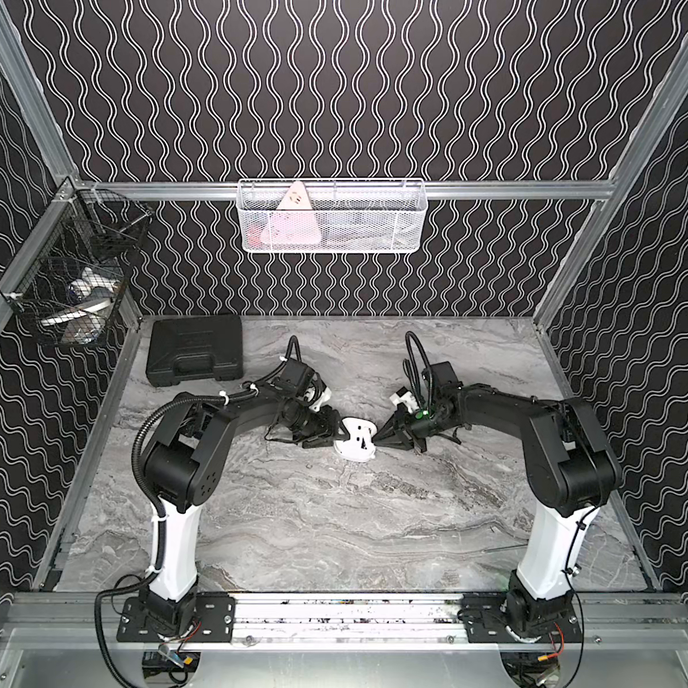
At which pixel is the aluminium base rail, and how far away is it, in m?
(353, 608), 0.778 m
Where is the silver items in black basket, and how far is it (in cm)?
(88, 297), 87.2 cm
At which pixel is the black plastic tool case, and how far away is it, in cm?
(192, 347), 109.4 cm
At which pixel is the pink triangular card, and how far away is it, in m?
(294, 221), 0.881 m
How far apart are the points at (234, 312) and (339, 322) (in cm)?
31.1
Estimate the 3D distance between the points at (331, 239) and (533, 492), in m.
0.613
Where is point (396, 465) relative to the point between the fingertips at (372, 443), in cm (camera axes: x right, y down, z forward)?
5.5, 5.1, 1.4
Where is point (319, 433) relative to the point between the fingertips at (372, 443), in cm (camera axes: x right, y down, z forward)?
-11.6, -3.3, -6.5
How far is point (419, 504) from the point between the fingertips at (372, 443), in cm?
15.7
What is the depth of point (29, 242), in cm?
80.5
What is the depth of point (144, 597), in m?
0.658
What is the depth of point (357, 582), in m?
0.802
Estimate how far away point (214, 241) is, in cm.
108.4
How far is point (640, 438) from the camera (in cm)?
87.9
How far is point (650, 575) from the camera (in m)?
0.853
